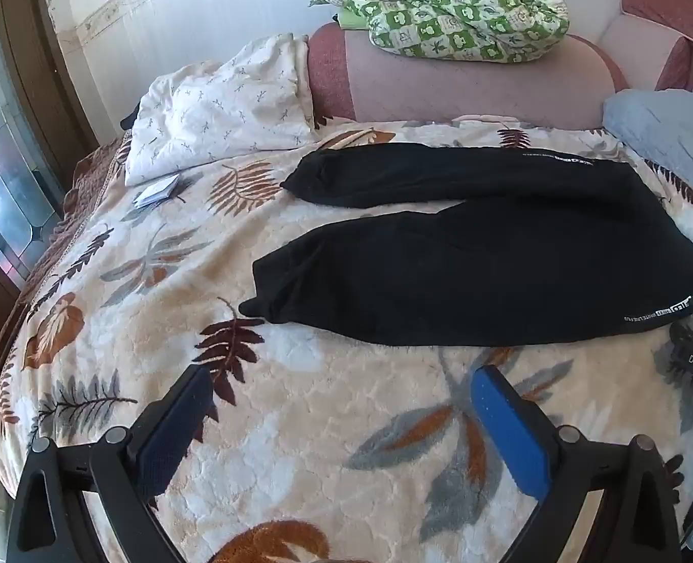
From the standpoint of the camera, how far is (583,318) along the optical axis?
20.7cm

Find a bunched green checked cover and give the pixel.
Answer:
(446, 0)

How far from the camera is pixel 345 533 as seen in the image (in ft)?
0.47

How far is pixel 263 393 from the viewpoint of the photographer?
21.5 centimetres

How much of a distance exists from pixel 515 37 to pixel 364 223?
1.489 feet

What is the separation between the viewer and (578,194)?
0.29 m

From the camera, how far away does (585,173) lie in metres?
0.31

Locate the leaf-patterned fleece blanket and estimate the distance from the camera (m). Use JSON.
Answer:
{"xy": [292, 442], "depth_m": 0.188}

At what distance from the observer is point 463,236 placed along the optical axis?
284 millimetres

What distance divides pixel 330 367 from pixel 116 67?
4.032 feet

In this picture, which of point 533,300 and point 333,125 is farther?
point 333,125

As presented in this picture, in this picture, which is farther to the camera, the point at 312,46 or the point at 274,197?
the point at 312,46

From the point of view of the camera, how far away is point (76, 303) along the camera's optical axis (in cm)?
28.9

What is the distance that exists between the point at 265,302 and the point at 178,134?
448 millimetres

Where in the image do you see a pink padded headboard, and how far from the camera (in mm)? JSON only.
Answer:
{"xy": [470, 87], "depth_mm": 491}

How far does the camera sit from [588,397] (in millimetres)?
168

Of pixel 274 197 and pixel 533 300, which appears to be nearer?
pixel 533 300

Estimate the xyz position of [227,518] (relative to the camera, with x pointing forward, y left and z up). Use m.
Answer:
(0.151, 0.078, -0.157)

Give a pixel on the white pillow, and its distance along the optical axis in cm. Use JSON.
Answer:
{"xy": [222, 107], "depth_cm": 46.3}

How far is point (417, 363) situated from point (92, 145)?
1250 mm

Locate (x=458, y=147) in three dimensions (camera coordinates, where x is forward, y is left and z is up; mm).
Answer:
(422, -171, 203)
